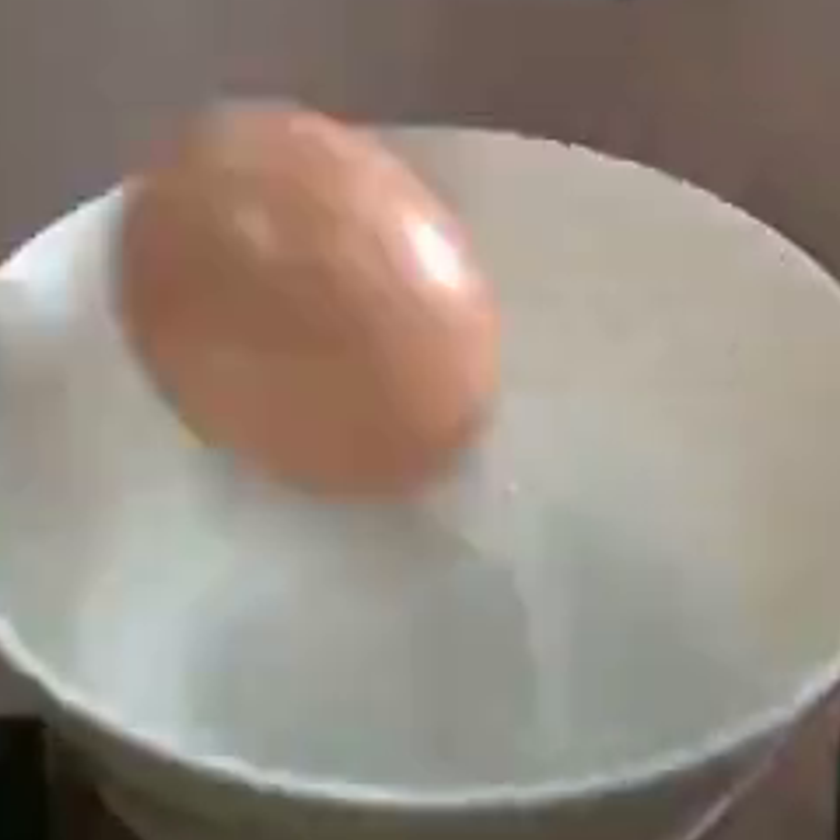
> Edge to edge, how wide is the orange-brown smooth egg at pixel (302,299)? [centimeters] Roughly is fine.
About 6 cm across.
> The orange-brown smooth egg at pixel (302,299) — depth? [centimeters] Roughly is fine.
It's roughly 17 cm from the lens.
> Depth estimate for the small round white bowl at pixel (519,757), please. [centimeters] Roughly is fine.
17 cm.
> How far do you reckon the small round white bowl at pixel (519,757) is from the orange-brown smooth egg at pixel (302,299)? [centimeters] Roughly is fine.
That's roughly 6 cm.
